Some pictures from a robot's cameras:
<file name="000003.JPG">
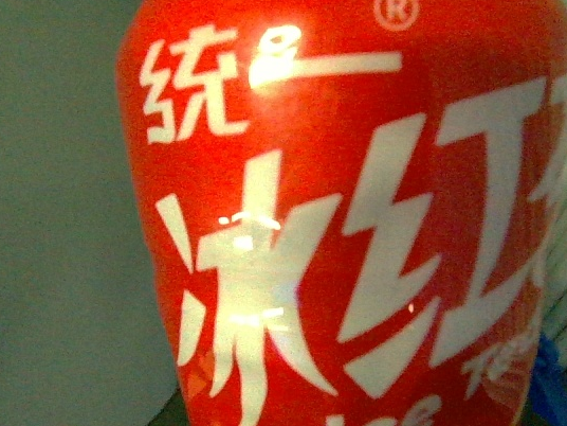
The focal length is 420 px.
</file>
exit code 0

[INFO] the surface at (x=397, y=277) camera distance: 5.8 centimetres
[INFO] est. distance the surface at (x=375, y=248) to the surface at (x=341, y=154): 1.4 centimetres
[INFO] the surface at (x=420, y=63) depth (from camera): 5.5 centimetres
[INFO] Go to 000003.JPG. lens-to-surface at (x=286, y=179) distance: 5.6 centimetres
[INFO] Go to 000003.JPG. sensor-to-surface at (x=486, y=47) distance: 5.7 centimetres
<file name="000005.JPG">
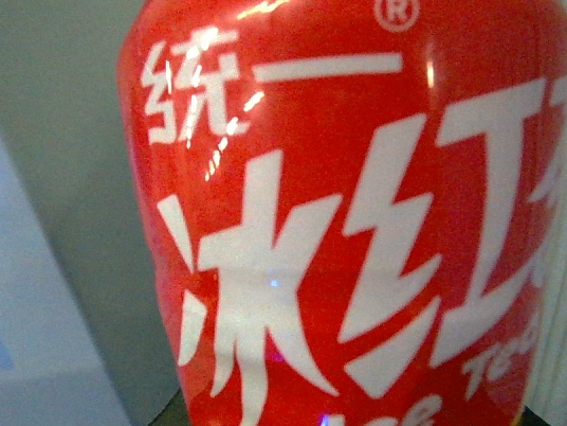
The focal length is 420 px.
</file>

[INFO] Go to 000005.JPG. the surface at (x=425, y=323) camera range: 6.2 centimetres
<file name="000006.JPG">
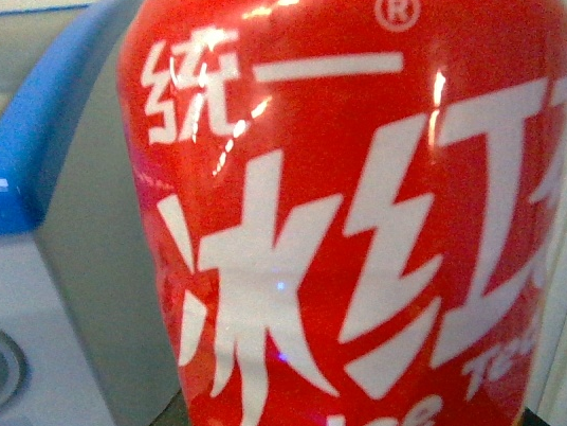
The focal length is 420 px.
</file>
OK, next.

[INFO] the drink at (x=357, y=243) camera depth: 5.2 centimetres
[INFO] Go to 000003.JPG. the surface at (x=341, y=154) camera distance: 5.5 centimetres
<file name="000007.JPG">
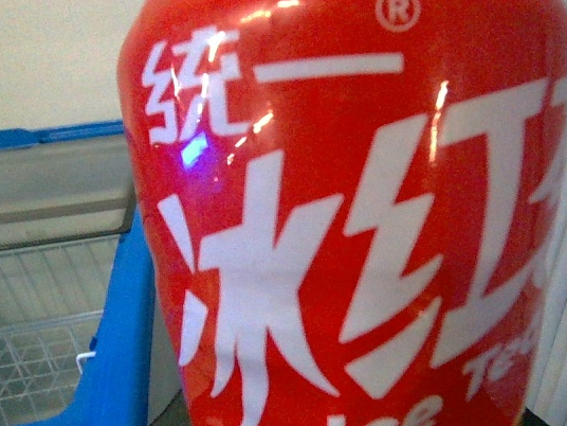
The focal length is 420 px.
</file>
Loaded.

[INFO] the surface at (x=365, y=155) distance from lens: 5.2 centimetres
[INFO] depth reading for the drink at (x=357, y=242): 5.3 centimetres
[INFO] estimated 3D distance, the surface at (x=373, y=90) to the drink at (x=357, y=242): 1.9 centimetres
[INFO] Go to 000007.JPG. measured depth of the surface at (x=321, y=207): 5.3 centimetres
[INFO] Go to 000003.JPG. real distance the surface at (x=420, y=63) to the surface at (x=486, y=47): 1.0 centimetres
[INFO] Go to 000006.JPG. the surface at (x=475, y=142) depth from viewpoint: 5.2 centimetres
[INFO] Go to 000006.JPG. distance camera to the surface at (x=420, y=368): 5.6 centimetres
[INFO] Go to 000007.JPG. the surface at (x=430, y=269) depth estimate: 5.4 centimetres
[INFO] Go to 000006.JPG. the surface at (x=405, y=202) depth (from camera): 5.1 centimetres
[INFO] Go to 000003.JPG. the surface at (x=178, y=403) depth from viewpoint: 7.1 centimetres
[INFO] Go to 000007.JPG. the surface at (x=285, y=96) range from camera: 5.2 centimetres
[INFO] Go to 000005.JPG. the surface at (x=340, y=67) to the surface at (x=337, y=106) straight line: 0.6 centimetres
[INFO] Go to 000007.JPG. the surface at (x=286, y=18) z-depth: 5.1 centimetres
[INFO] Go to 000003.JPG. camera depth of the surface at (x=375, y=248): 5.7 centimetres
